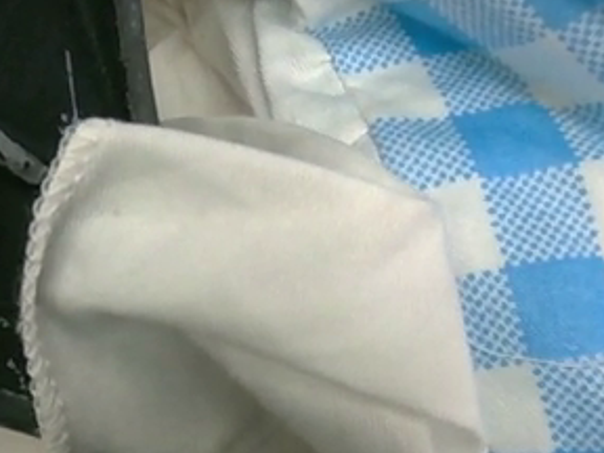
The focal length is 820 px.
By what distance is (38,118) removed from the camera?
80mm

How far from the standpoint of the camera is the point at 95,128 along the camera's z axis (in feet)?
0.270

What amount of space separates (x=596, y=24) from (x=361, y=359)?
0.151 ft

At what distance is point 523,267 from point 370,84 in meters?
0.030

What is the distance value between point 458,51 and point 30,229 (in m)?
0.058

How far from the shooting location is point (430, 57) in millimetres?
109

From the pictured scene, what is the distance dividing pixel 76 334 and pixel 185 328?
1.2 cm

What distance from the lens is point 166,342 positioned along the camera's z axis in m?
0.088

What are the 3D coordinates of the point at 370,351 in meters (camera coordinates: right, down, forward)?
(0.007, 0.014, 0.089)

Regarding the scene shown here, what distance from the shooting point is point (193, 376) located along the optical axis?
0.091m

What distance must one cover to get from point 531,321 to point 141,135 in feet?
0.161

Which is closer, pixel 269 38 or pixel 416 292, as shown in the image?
pixel 416 292

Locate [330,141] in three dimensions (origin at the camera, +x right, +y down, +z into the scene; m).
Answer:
(0.003, -0.010, 0.103)

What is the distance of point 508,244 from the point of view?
99 millimetres

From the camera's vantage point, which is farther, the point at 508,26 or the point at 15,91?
the point at 508,26

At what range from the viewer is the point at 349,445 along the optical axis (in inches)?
3.52

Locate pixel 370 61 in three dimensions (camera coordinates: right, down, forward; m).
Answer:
(0.008, -0.021, 0.110)

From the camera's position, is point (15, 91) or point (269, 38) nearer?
point (15, 91)

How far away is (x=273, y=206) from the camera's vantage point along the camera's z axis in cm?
8.9

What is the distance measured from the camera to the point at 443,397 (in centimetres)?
9.1
